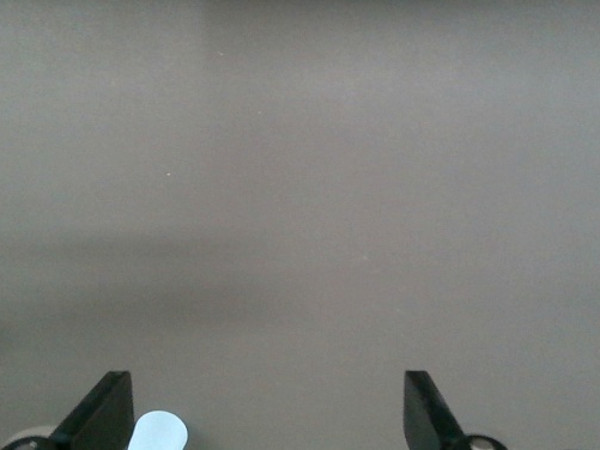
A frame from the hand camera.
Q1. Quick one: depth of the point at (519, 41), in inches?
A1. 21.7 in.

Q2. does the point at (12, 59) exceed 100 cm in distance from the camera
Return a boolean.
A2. False

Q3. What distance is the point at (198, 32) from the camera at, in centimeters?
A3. 53.8 cm.

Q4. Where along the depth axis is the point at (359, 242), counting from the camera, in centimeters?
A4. 60.4 cm.

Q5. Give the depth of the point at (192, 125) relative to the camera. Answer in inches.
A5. 22.1 in.

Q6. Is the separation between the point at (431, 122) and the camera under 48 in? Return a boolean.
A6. True

